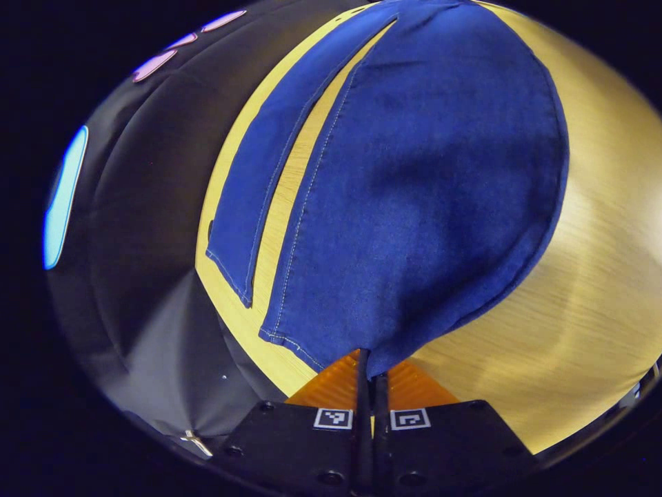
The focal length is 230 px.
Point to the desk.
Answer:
(607, 276)

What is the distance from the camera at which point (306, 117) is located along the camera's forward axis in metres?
0.216

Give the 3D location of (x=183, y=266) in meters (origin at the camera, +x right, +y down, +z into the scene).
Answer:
(-0.392, 0.048, 0.485)

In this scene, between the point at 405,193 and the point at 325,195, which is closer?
the point at 405,193

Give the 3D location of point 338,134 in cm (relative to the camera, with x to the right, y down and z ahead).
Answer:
(0.2, -11.0, 16.6)

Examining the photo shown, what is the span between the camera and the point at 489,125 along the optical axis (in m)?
0.081

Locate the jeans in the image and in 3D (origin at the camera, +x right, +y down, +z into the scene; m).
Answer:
[415, 179], at (0.048, -0.047, 0.117)

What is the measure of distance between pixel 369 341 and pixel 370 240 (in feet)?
0.248

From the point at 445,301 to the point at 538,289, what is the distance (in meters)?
0.052

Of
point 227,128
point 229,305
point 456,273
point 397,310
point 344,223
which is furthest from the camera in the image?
point 227,128

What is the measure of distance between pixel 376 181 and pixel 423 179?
3.3 cm

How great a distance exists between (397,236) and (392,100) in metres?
0.121

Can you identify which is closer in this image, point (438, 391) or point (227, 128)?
point (438, 391)

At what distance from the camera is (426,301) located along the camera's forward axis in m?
0.109

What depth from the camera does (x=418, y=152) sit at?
115 millimetres

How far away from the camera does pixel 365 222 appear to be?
14.2cm

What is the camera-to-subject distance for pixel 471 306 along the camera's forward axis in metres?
0.088

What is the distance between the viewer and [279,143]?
0.788 feet

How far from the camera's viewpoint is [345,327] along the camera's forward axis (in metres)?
0.149
